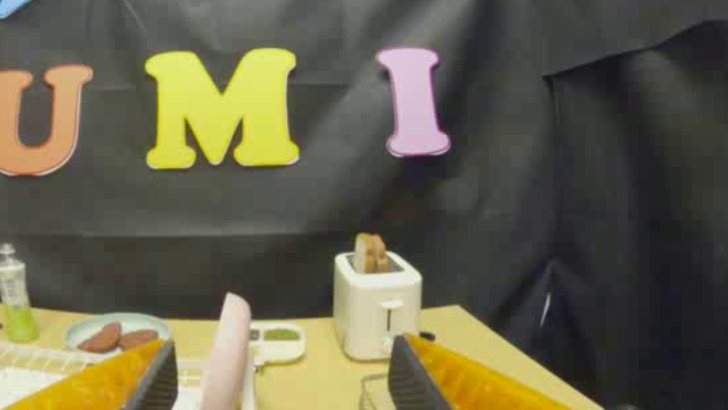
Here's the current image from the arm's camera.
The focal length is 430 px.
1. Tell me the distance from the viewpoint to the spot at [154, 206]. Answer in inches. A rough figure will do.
Estimated at 33 in.
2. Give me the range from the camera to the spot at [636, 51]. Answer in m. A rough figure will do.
Its depth is about 0.68 m.
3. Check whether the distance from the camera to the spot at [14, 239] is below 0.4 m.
No
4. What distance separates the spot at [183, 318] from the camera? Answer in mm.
Roughly 871 mm from the viewpoint.
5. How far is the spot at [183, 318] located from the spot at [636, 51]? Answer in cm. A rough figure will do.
It comes to 117 cm.
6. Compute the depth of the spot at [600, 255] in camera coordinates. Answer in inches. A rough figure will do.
The depth is 35 in.
